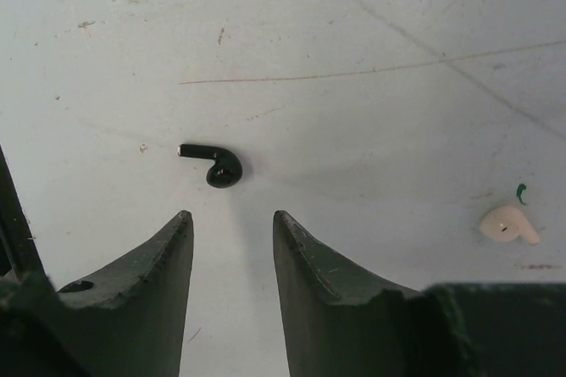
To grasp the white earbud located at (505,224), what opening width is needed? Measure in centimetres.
1.7 centimeters, roughly.
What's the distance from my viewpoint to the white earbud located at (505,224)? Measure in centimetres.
Estimated at 17.0 centimeters.
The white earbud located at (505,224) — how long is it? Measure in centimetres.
2.4 centimeters, roughly.
